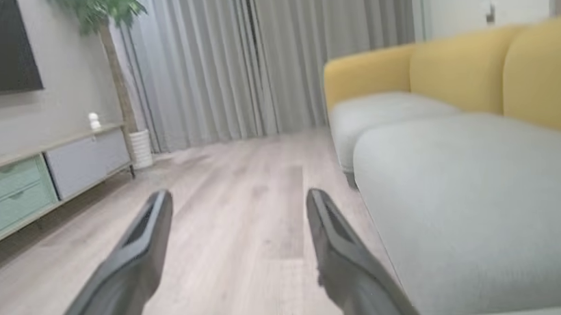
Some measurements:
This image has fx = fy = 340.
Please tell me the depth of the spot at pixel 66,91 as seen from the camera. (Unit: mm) approx. 2558 millimeters
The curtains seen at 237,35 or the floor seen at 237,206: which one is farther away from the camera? the curtains
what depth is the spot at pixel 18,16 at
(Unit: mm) approx. 2073 millimeters
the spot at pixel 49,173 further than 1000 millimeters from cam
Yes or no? yes
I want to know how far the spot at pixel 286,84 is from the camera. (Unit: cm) approx. 365.9 centimeters
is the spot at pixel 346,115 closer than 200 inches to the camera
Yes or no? yes
